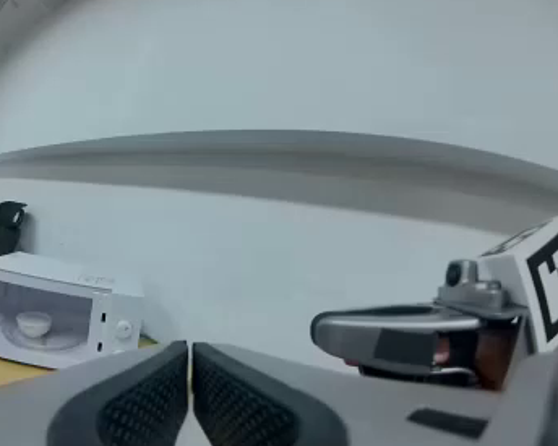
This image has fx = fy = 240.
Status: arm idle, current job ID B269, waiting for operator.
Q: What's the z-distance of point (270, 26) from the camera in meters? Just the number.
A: 0.751
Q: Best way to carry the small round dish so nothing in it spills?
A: Keep it level and upright
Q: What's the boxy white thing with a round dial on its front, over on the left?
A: A microwave
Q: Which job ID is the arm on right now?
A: B269
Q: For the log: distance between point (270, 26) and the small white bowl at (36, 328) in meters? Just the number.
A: 1.215
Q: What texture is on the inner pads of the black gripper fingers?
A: Small raised dots or bumps
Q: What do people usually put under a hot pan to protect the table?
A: A trivet
